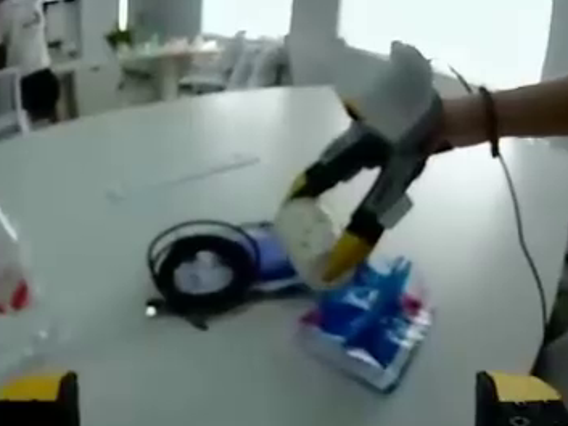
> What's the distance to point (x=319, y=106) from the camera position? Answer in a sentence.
I'd estimate 115.3 cm.
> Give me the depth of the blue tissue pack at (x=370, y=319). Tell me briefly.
Depth: 28.7 cm.
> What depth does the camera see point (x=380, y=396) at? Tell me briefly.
Roughly 25.0 cm.
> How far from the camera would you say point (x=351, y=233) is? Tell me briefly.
Around 27.6 cm.
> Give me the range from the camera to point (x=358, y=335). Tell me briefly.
Depth: 27.1 cm.
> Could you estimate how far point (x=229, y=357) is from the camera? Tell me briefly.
Around 27.5 cm.
